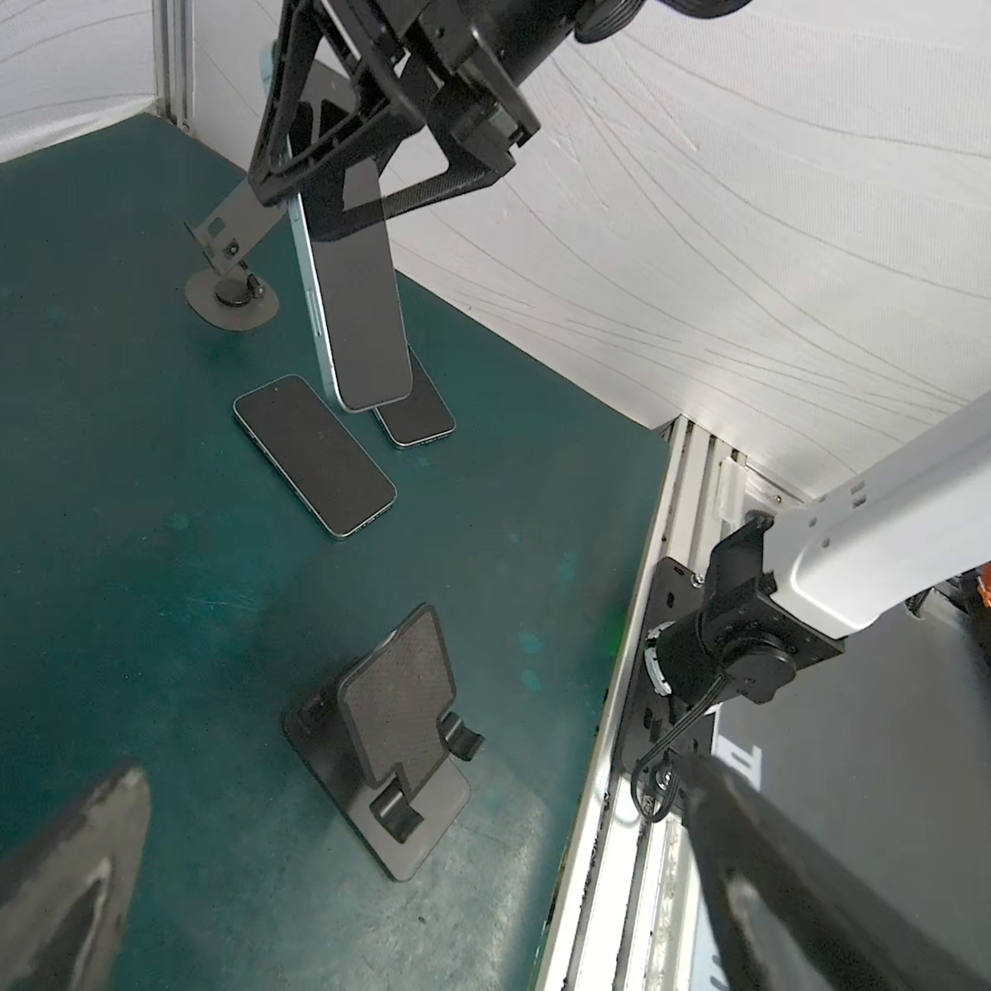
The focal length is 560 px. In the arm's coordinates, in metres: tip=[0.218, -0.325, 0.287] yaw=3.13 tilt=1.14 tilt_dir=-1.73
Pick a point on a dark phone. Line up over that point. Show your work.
Dark phone: pixel (288, 421)
Spot straight below the gripper: (267, 887)
Error right in the picture ≈ -0.030 m, after correcting for the viewing angle (in raw pixels, the point is right of the landing spot)
Error up in the picture ≈ 0.302 m
Picture right, in the arm's axes = (cos(yaw), sin(yaw)) = (cos(3.13), sin(3.13)) = (-1.000, 0.012)
Picture up, in the arm's axes = (-sin(yaw), cos(yaw)) = (-0.012, -1.000)
Move = error right × picture right + error up × picture up = -0.030 × (-1.000, 0.012) + 0.302 × (-0.012, -1.000) = (0.026, -0.302) m
Goal = tip + move = (0.218, -0.325) + (0.026, -0.302) = (0.244, -0.627) m
Distance to move = √(0.026² + (-0.302)²) = 0.303 m
Lined up to begin with (within 0.02 m)? 0.303 ≥ 0.02, so no
